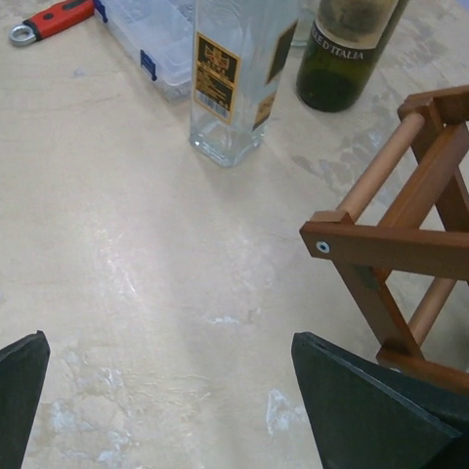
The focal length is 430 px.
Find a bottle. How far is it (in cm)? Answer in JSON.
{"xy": [354, 23], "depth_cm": 37.5}
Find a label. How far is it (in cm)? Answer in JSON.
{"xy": [216, 61], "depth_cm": 33.3}
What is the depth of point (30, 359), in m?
0.13
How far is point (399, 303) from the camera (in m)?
0.37
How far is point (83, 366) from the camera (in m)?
0.34
